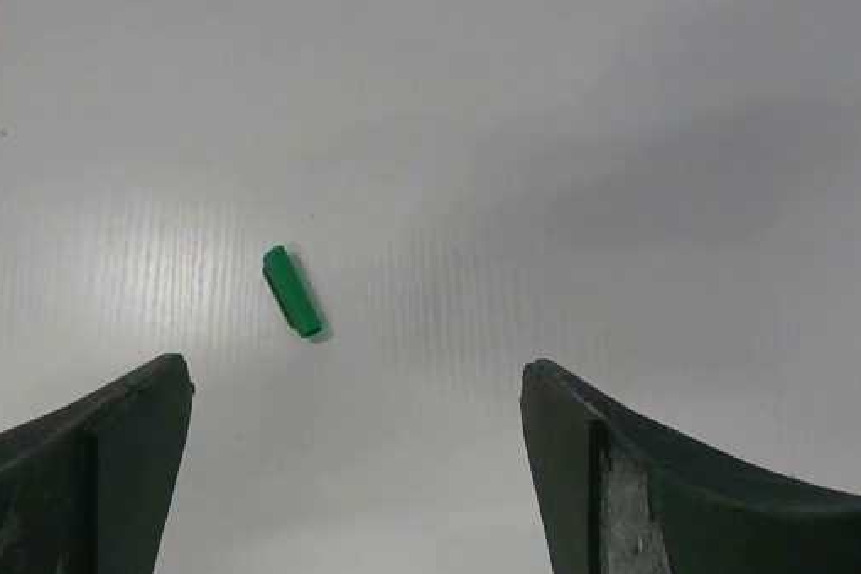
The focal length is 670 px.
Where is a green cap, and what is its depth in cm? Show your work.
Position in the image: (279, 269)
Edge pixels: (270, 250), (312, 334)
Size in the image = √((312 − 270)² + (334 − 250)²) = 94 px
True size ≈ 4.3 cm
Distance = focal length × true size ÷ size in the image = 670 × 4.3 ÷ 94 = 30.6 cm
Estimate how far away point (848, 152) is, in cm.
26.3
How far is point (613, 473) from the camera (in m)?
0.09
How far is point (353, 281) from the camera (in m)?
0.29
